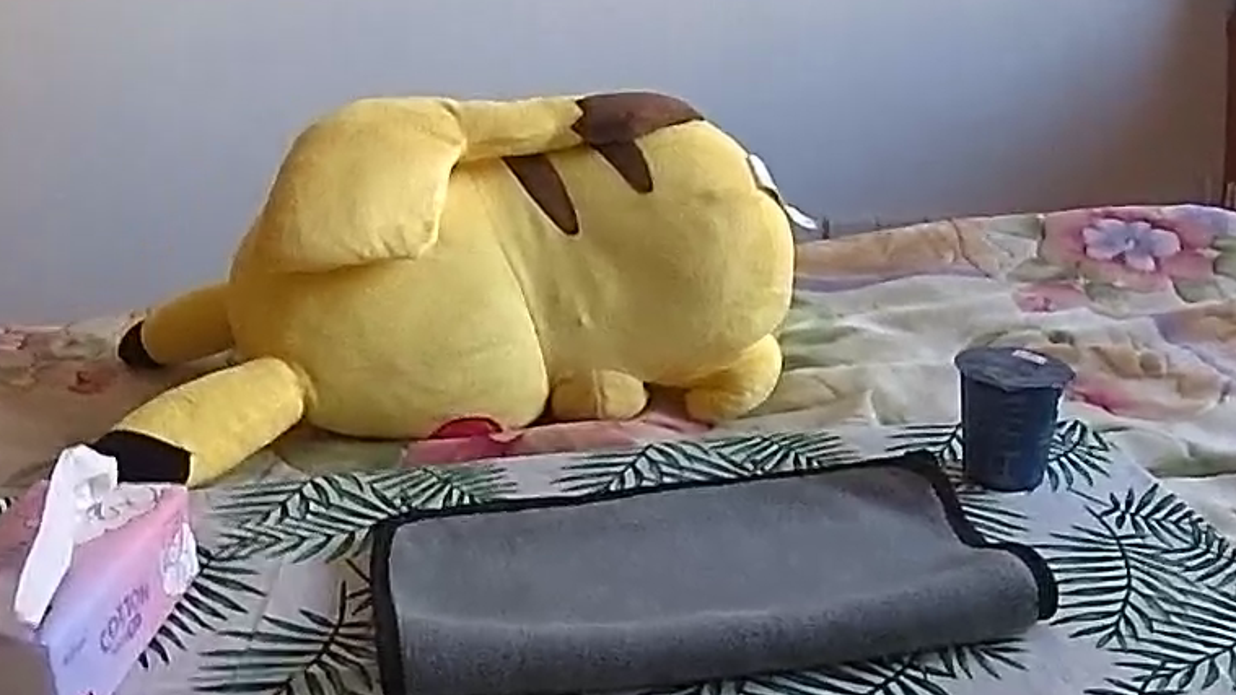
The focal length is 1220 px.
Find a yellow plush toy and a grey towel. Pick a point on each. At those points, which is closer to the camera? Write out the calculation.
Yellow plush toy: at (435, 261), depth ≈ 75.4 cm
Grey towel: at (797, 570), depth ≈ 55.4 cm
Compare the depths: 55.4 < 75.4
Closer to the camera: grey towel
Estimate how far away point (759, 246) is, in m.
0.79
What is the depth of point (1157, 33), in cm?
171.4
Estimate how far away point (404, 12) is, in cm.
165.3
